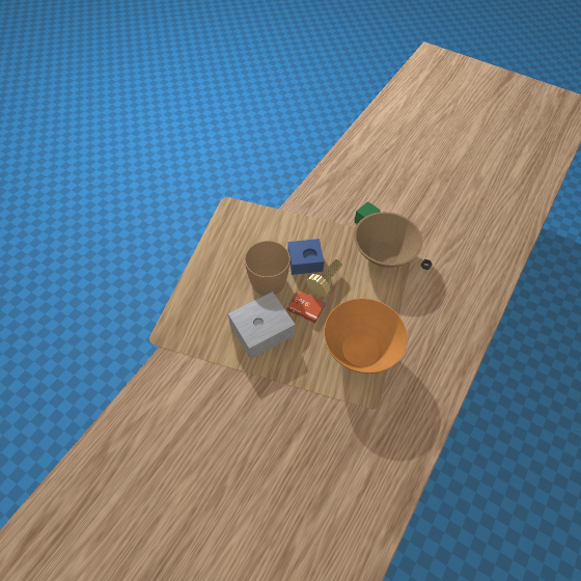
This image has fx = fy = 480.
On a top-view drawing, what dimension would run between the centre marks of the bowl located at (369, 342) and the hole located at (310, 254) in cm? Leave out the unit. 21.8
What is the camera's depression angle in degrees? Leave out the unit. 57
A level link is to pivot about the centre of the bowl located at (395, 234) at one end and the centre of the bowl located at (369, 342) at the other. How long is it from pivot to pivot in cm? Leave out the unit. 23.6
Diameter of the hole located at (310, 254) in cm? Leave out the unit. 3.0
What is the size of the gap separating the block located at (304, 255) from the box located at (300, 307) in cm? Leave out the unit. 4.6
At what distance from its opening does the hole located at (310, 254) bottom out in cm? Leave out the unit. 0.8
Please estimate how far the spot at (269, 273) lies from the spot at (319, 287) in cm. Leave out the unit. 11.4
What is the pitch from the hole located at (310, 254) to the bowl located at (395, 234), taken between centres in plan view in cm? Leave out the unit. 16.1
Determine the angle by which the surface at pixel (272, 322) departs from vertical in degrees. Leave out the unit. 90
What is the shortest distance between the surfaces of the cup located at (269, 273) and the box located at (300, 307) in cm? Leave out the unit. 2.8
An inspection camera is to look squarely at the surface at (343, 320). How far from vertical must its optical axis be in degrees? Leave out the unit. 57
